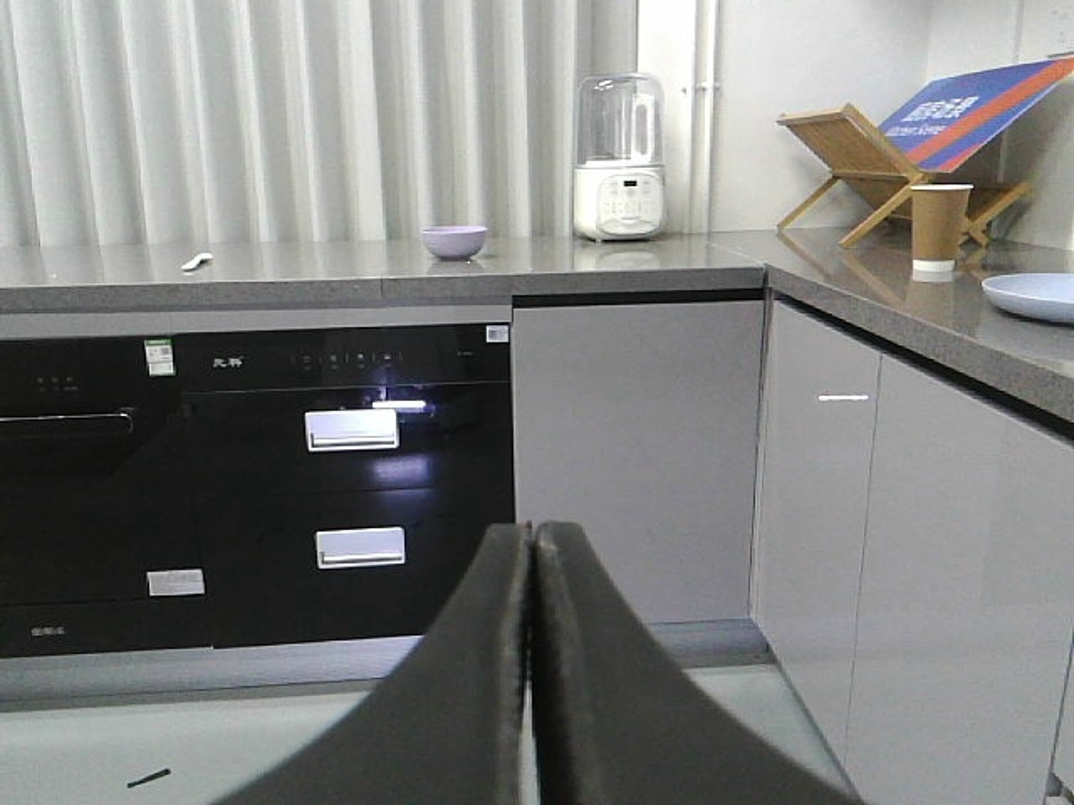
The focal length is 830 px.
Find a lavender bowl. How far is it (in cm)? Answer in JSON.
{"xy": [452, 240], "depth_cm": 157.8}
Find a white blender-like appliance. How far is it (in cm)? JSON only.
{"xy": [618, 161], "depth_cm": 184.5}
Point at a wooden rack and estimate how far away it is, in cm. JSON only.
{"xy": [883, 161], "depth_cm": 161.9}
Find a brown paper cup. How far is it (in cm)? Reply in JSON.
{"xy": [940, 227], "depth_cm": 131.8}
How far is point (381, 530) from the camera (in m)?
1.566
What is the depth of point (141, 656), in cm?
160.6
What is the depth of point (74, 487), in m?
1.490
